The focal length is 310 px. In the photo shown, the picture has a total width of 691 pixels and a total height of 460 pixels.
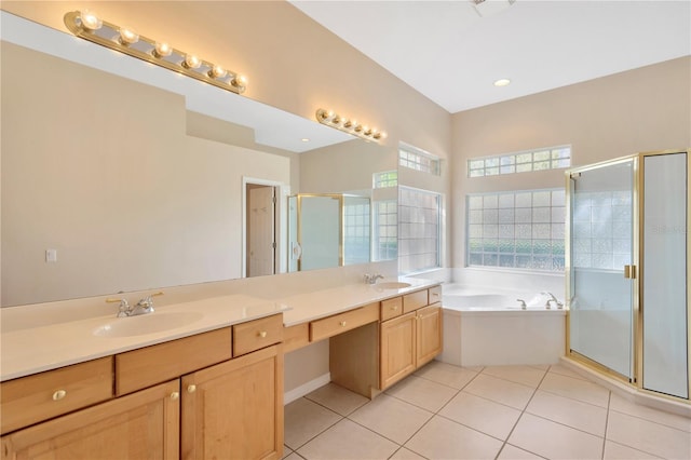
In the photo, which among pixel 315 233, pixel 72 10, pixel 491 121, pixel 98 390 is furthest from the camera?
pixel 491 121

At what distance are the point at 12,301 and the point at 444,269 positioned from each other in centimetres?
397

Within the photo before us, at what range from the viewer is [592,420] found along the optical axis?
208cm

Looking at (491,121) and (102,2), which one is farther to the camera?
(491,121)

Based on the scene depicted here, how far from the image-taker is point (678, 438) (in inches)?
74.4

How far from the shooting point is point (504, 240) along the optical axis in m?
4.00

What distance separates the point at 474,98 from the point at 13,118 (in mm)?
4074

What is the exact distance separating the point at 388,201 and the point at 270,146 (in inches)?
56.2

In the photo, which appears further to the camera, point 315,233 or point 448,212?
point 448,212

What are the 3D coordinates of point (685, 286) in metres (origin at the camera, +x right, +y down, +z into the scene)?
(2.50, 0.42, 2.28)

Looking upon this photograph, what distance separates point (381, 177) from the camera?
309 centimetres

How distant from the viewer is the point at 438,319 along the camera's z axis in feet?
9.63

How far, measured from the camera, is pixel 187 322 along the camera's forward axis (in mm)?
1512

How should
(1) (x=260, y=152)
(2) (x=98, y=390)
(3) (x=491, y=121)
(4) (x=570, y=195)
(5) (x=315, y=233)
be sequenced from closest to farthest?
(2) (x=98, y=390) → (1) (x=260, y=152) → (5) (x=315, y=233) → (4) (x=570, y=195) → (3) (x=491, y=121)

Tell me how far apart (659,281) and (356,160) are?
256 cm

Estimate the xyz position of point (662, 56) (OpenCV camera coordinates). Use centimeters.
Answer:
(295, -161, 288)

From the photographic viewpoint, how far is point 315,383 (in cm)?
252

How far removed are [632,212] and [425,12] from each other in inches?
88.8

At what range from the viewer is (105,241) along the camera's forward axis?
4.81ft

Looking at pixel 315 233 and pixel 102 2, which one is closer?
pixel 102 2

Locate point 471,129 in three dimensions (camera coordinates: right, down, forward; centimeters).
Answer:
(169, -135, 415)

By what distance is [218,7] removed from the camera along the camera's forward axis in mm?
1833

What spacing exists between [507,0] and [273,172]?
191 cm
